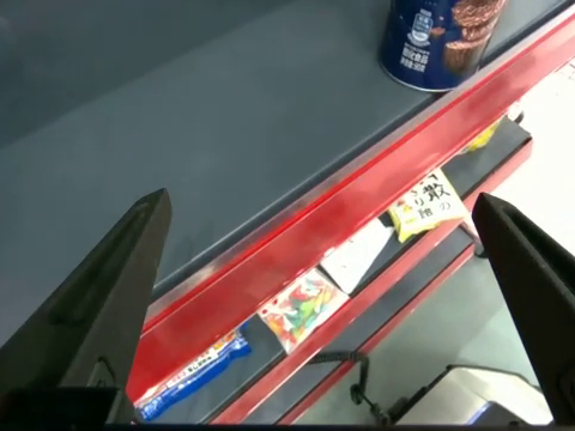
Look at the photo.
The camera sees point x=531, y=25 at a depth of 28.8 cm.
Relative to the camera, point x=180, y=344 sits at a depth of 20.6 cm.
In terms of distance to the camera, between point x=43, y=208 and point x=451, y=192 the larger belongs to point x=451, y=192.
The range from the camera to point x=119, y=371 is 8.9 cm.
